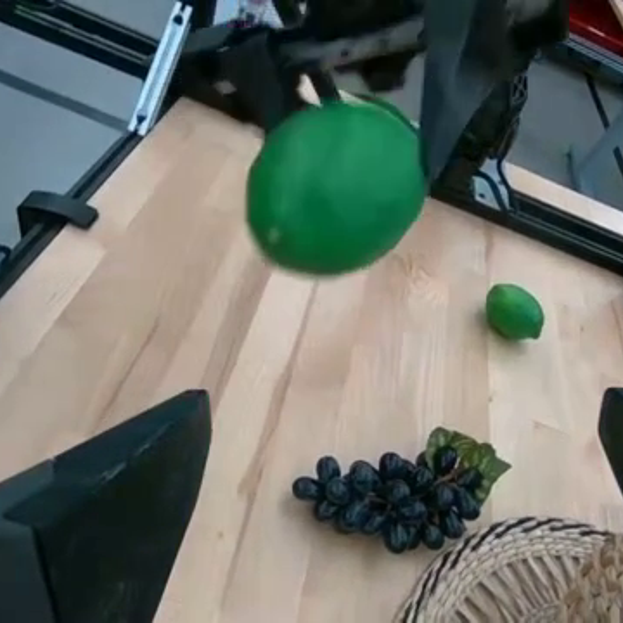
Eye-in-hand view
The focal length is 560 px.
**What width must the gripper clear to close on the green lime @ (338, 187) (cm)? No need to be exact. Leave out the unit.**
7

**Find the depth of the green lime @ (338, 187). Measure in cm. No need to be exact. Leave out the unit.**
20

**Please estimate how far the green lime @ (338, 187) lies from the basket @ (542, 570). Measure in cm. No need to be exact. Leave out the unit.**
36

